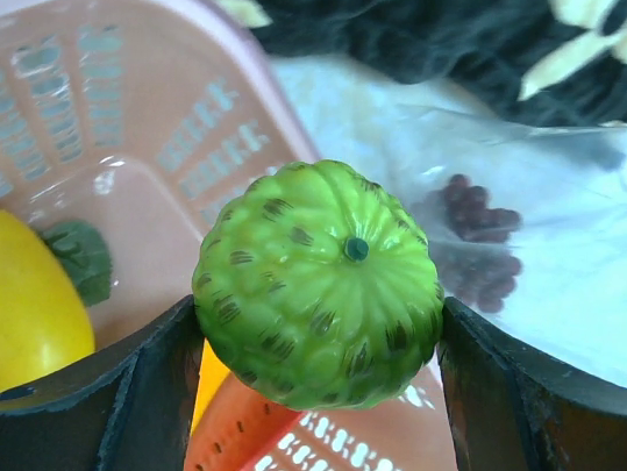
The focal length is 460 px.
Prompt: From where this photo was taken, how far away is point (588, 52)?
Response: 37.4 cm

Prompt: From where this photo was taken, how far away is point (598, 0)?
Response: 33.4 cm

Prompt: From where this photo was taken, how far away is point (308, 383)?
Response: 11.2 cm

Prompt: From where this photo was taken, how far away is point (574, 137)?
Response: 48.2 cm

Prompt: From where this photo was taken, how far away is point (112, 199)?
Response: 30.8 cm

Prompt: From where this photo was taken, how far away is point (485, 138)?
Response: 47.0 cm

